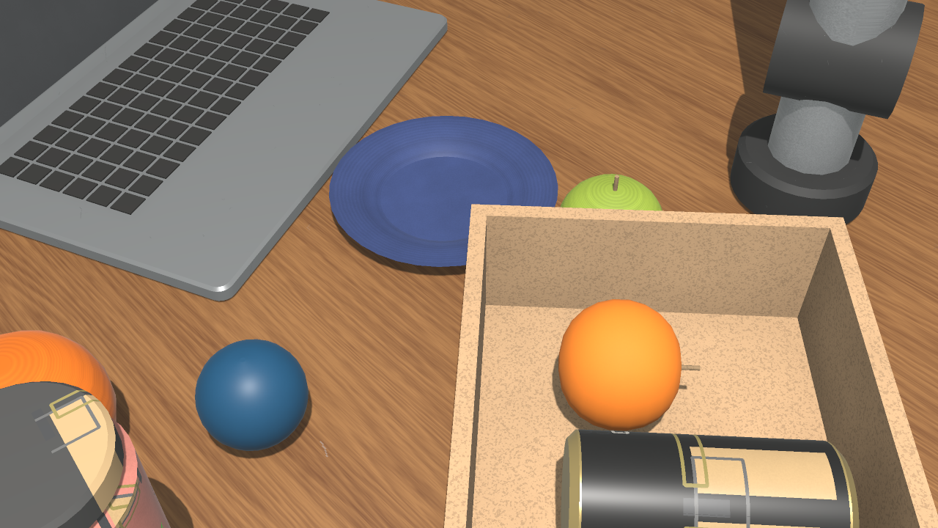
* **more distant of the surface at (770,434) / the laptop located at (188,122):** laptop located at (188,122)
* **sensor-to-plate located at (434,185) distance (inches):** 25.2
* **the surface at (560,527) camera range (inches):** 18.2
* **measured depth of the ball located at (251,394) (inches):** 18.2
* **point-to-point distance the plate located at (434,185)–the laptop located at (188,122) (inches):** 7.3
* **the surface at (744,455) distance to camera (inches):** 16.4
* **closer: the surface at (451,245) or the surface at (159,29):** surface at (451,245)
